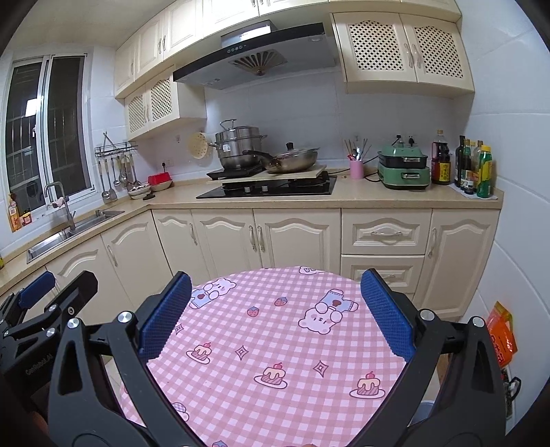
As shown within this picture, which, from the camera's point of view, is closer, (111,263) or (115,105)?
(111,263)

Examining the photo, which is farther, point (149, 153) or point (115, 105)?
point (149, 153)

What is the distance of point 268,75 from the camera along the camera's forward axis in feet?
4.133

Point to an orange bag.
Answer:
[499,333]

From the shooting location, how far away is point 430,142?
1039mm

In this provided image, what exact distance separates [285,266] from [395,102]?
1182mm

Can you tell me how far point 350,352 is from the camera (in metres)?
0.289

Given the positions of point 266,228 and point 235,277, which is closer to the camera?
point 235,277

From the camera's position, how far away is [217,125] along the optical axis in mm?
1520

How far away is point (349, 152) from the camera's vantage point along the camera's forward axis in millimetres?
1202

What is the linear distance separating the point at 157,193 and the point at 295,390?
5.897 ft

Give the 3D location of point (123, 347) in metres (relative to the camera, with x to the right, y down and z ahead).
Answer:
(-0.054, 0.047, 0.048)

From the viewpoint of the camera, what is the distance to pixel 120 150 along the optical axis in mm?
1467

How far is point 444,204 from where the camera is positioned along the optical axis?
673 mm

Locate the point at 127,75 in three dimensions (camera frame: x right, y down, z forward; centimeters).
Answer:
(-125.0, -114.2, 116.6)

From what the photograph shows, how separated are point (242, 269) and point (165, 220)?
60.3cm

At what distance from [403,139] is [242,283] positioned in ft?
4.052

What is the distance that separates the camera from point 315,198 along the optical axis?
0.904m
